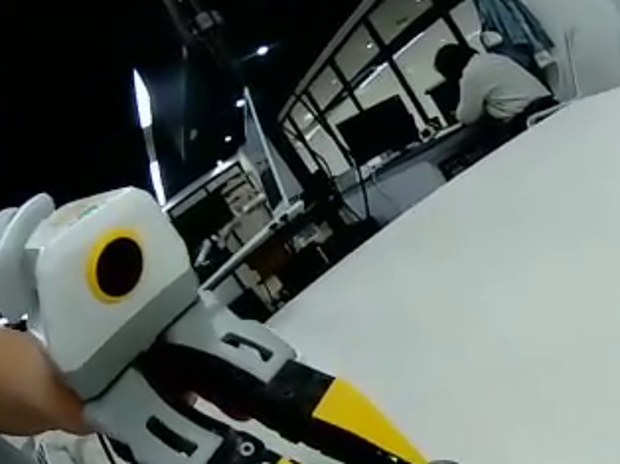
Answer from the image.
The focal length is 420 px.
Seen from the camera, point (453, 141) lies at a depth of two thousand twenty-three millimetres.
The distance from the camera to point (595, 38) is one thousand seven hundred twenty-nine millimetres.
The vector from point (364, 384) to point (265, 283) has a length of three thousand seven hundred seventy-two millimetres.
